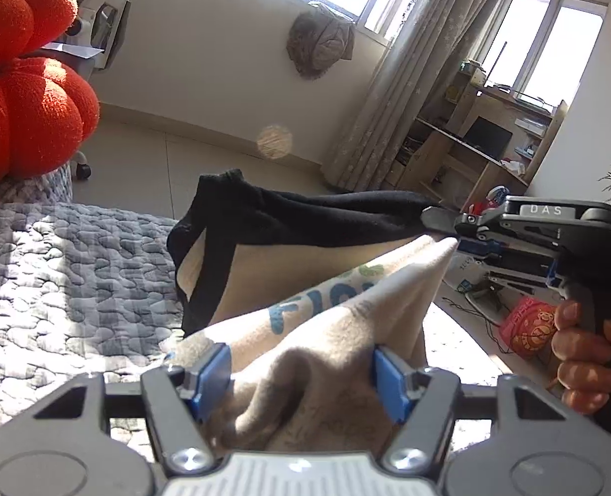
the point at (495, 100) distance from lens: 2.27 m
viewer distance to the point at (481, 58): 2.40 m
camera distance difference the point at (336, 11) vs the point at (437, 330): 1.54 m
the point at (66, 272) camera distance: 0.28 m
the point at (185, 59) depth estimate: 1.89 m
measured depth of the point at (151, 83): 1.89 m
